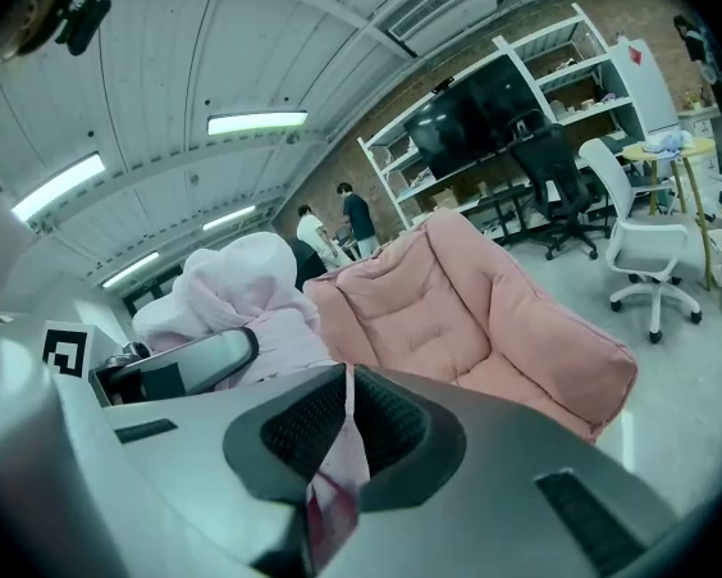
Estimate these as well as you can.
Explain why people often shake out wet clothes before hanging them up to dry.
Shaking out wet clothes loosens creases and helps them dry faster and smoother.
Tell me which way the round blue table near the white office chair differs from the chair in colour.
The table near the white office chair is actually yellow, not blue, so it is yellow where the chair is white.
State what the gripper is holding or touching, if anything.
The gripper has a piece of pale pink fabric between its dark textured fingers.
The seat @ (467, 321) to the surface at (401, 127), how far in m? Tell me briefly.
Roughly 2.626 meters.
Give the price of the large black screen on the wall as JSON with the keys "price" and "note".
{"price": null, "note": "The price can't be told from the photo."}
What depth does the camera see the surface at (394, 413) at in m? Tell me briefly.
Roughly 0.078 meters.
